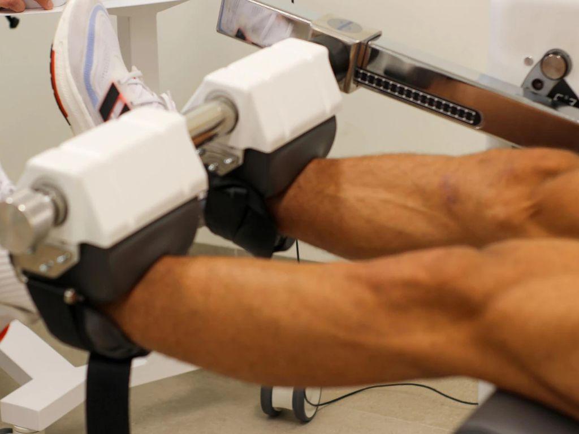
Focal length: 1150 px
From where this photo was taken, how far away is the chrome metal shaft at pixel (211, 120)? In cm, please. 122.4 cm
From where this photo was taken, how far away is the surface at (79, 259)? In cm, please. 108.6 cm
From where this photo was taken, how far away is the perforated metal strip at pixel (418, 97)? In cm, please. 146.3 cm
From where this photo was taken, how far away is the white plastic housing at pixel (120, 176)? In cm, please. 107.9 cm
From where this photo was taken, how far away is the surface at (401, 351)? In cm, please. 103.7 cm
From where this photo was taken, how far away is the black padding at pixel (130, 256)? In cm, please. 109.9 cm
